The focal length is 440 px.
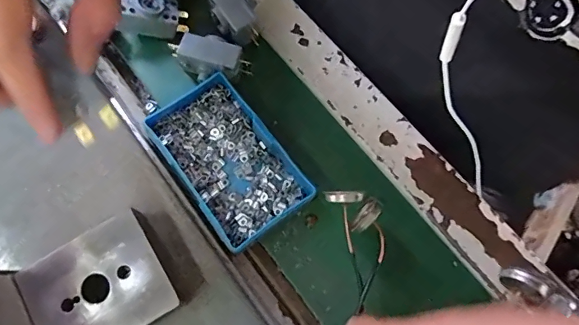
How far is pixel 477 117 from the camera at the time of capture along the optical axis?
0.311m

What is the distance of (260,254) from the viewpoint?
30.9 centimetres

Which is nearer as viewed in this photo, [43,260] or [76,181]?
[43,260]

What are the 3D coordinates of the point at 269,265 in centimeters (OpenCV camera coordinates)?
(-1.5, 7.2, 30.8)

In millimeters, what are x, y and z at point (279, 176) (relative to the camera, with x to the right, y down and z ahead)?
(-9, 10, 322)

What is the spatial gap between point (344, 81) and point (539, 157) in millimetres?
135

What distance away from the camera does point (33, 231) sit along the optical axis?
275mm

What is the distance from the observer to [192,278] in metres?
0.271

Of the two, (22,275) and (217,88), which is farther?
(217,88)

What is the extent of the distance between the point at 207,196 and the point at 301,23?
0.159m

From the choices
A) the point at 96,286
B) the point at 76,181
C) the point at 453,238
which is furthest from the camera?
the point at 453,238

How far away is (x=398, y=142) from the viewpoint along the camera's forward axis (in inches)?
13.09

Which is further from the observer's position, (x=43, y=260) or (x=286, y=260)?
(x=286, y=260)

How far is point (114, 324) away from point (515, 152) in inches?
10.74

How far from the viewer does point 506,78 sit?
278mm

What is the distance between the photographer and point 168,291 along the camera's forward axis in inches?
9.67

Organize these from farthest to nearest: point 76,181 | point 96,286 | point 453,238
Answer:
point 453,238 > point 76,181 > point 96,286

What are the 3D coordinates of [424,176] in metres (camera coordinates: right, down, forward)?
(0.093, 0.010, 0.325)

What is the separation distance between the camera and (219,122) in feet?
1.061

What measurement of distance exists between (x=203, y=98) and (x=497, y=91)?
0.193 meters

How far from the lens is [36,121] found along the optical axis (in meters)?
0.174

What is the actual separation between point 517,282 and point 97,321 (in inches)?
9.83
